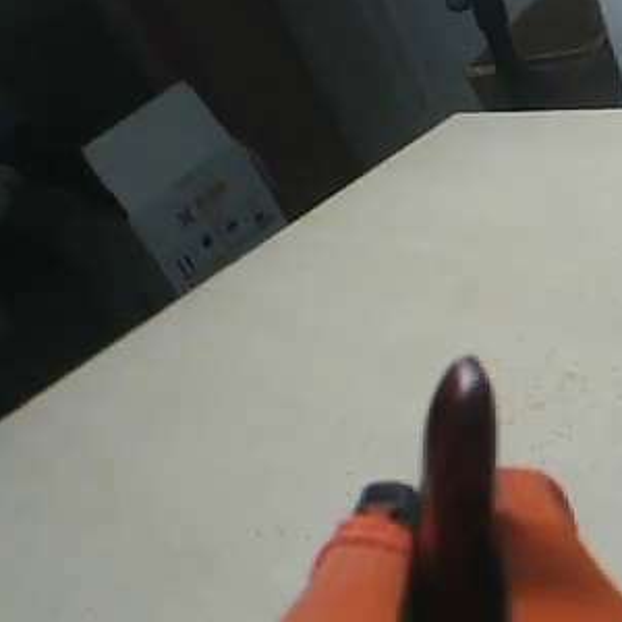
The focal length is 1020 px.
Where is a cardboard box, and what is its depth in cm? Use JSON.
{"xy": [193, 195], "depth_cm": 145.9}
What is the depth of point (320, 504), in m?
0.44
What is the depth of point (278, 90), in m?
1.77
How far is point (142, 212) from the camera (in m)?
1.41
